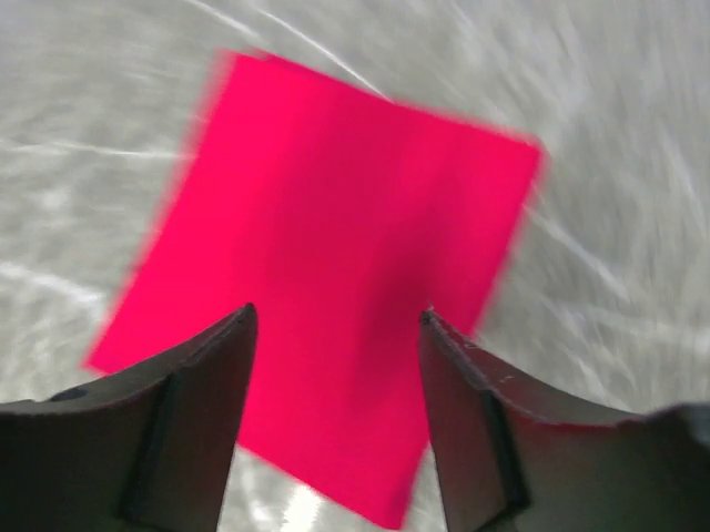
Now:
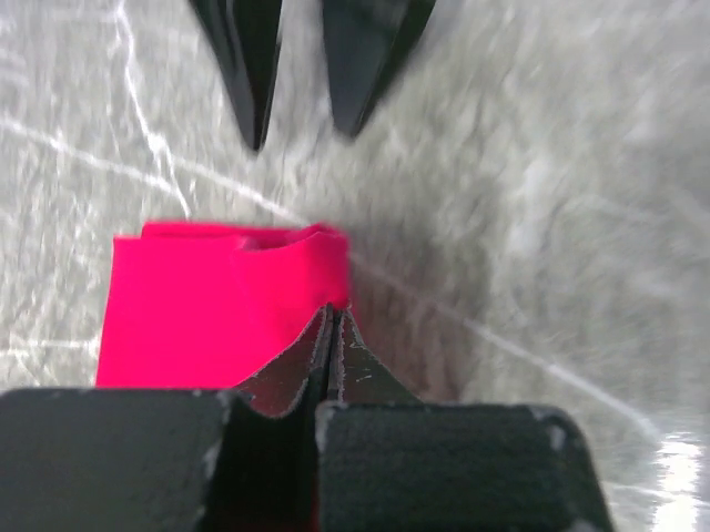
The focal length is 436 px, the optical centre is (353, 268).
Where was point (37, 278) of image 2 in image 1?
[85, 87]
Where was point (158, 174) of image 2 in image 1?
[245, 24]
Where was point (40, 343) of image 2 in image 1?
[80, 147]
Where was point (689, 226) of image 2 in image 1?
[661, 162]
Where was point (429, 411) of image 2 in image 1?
on the gripper
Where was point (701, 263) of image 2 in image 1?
[662, 186]
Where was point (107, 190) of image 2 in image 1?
[184, 24]
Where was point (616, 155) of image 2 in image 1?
[628, 106]
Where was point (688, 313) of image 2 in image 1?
[647, 215]
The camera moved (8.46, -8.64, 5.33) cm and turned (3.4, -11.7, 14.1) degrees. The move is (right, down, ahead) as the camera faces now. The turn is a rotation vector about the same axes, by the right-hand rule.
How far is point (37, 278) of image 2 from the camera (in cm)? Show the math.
Same point in image 1: (85, 87)
Lens distortion: small
Corrected for the turn = (85, 87) rotated by (-3.4, 11.7, -14.1) degrees = (170, 185)
Shift in x = 170 - 37 = 133 px
Pixels from centre = 170 - 353 = -183 px
Depth = (focal length × move right - pixels from centre × move ahead) / shift = (436 × 8.46 - (-183) × 5.33) / 133 = (3688.56 - (-975.39)) / 133 = 4663.95 / 133 = 35.1 cm
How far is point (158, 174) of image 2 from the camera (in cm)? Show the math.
Same point in image 1: (245, 24)
Lens distortion: small
Corrected for the turn = (245, 24) rotated by (-3.4, 11.7, -14.1) degrees = (288, 86)
Shift in x = 288 - 158 = 130 px
Pixels from centre = 288 - 353 = -65 px
Depth = (focal length × move right - pixels from centre × move ahead) / shift = (436 × 8.46 - (-65) × 5.33) / 130 = (3688.56 - (-346.45)) / 130 = 4035.01 / 130 = 31.0 cm
